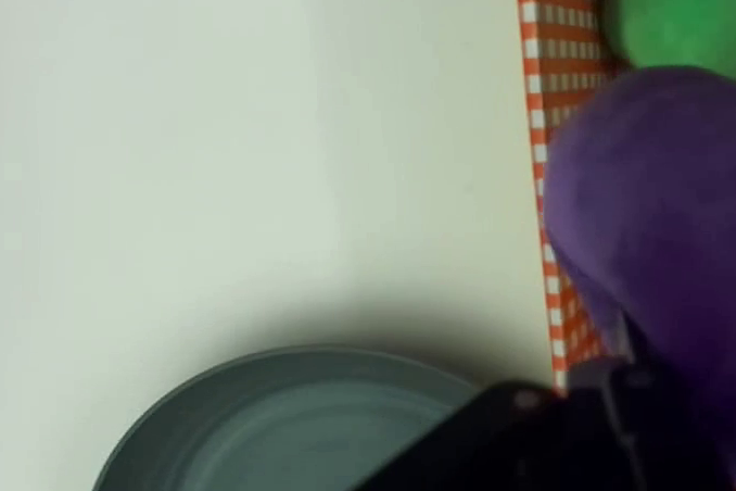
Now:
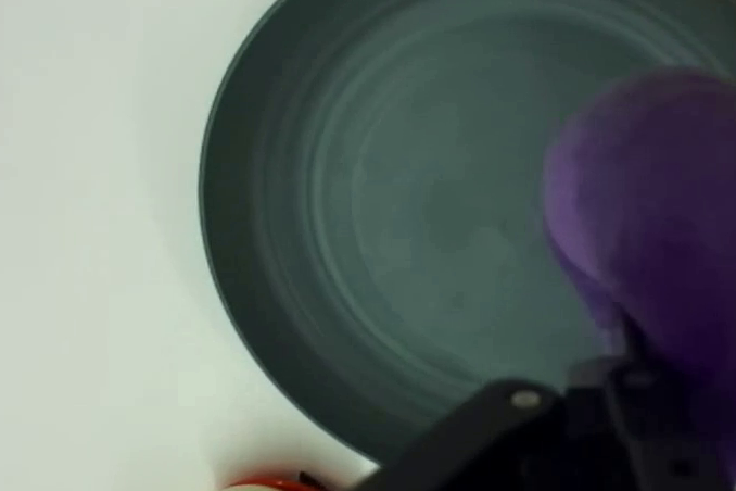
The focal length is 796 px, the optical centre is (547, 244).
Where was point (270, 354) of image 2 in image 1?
out of view
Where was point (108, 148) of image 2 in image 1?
[12, 488]
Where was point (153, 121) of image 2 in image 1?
[54, 467]
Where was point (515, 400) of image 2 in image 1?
on the gripper
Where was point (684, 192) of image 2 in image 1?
moved
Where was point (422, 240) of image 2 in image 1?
out of view
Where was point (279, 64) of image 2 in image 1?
[160, 440]
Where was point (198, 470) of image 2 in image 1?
out of view
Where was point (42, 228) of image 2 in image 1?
out of view
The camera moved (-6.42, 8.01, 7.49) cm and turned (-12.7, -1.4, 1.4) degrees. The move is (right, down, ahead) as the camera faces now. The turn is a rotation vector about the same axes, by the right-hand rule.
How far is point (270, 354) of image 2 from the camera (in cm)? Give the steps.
Match in image 1: out of view, so can't triangulate
Depth ≈ 35.1 cm
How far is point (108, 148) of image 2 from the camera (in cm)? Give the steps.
Match in image 1: (12, 488)
Lens distortion: small
Corrected for the turn = (12, 488) rotated by (12.7, 1.4, -1.4) degrees = (65, 314)
Disparity in y = 314 − 148 = 166 px
Pixels from centre = 314 − 244 = 70 px
Depth = (focal length × move down − pixels from centre × move ahead) ÷ disparity = (796 × 8.01 − 70 × 7.49) ÷ 166 = (6375.96 − 524.3) ÷ 166 = 5851.66 ÷ 166 = 35.3 cm
